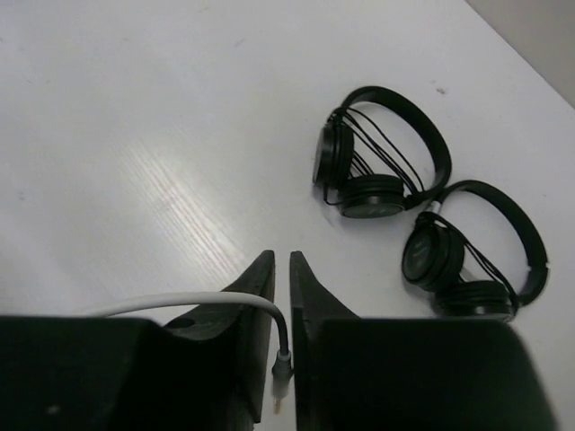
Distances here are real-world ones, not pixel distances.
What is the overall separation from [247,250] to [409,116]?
0.253 meters

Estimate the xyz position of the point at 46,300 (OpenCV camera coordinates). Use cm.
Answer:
(-23.5, 8.3, 32.9)

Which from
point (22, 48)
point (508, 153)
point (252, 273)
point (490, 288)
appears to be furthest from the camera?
point (508, 153)

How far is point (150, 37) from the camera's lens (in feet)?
1.364

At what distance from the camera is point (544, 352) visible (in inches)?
15.20

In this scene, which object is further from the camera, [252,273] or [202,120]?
[202,120]

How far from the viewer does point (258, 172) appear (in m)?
0.392

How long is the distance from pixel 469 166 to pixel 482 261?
137 mm

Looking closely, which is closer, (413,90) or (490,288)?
(490,288)

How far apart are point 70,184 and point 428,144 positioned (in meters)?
0.403

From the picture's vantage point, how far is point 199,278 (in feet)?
1.161

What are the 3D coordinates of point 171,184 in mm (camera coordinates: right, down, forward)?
(-132, -30, 374)

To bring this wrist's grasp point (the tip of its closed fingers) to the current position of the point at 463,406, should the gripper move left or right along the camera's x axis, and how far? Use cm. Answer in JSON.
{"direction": "right", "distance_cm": 2.0}

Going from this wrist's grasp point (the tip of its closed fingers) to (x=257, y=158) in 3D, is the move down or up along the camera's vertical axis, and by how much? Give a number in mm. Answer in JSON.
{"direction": "up", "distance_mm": 80}

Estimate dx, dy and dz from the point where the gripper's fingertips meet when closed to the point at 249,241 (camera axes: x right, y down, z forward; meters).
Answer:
(-0.042, 0.011, 0.221)

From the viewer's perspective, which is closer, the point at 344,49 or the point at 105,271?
the point at 105,271

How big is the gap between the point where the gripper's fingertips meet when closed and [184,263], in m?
0.234

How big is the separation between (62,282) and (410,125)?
0.418 meters

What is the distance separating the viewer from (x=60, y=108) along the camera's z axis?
0.378 m

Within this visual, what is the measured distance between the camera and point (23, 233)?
0.341 m

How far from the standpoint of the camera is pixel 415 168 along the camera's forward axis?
420mm

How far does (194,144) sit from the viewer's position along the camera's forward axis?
0.390 meters

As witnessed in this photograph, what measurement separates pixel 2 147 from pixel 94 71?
12.5 cm

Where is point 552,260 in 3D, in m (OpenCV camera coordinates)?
(0.307, 0.057, 0.417)

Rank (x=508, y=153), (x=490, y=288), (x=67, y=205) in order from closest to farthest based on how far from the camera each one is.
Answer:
(x=490, y=288)
(x=67, y=205)
(x=508, y=153)

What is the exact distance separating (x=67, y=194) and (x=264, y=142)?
0.212 meters

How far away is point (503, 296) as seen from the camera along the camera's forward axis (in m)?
0.332
